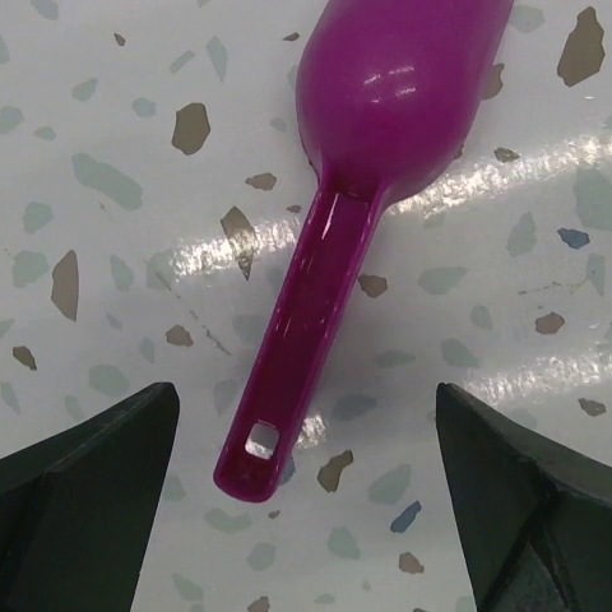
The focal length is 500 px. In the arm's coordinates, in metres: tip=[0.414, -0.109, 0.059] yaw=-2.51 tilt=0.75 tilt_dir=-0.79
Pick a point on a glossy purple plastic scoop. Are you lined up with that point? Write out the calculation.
Glossy purple plastic scoop: at (393, 70)
Going straight down, the gripper lands at: (315, 376)
Gap right in the image ≈ 0.025 m
Gap up in the image ≈ 0.091 m
Image right, in the arm's axes = (cos(yaw), sin(yaw)) = (cos(-2.51), sin(-2.51)) = (-0.807, -0.590)
Image up, in the arm's axes = (-sin(yaw), cos(yaw)) = (0.590, -0.807)
Move = gap right × image right + gap up × image up = 0.025 × (-0.807, -0.590) + 0.091 × (0.590, -0.807) = (0.034, -0.088) m
Goal = tip + move = (0.414, -0.109) + (0.034, -0.088) = (0.448, -0.197) m
Length of the move = √(0.034² + (-0.088)²) = 0.094 m
Lined up (within 0.02 m)? 0.094 ≥ 0.02, so no
